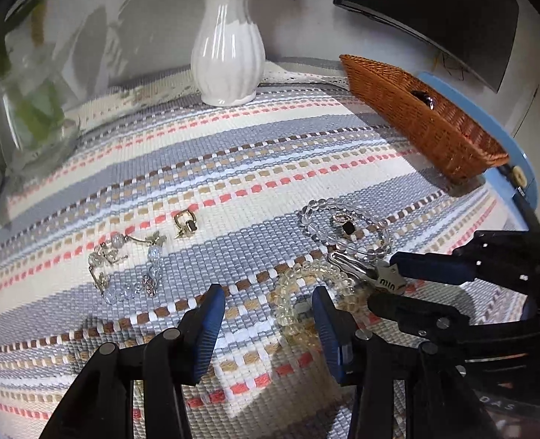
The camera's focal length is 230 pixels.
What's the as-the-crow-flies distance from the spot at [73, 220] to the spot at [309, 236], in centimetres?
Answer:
about 20.0 cm
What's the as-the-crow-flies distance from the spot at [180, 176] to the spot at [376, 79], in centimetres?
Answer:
about 27.8 cm
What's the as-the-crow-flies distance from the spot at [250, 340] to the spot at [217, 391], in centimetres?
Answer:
about 3.5 cm
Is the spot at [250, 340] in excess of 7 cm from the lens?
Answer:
yes
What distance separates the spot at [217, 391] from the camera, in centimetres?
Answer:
about 9.1 cm
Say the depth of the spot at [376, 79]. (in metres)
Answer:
about 0.247 m
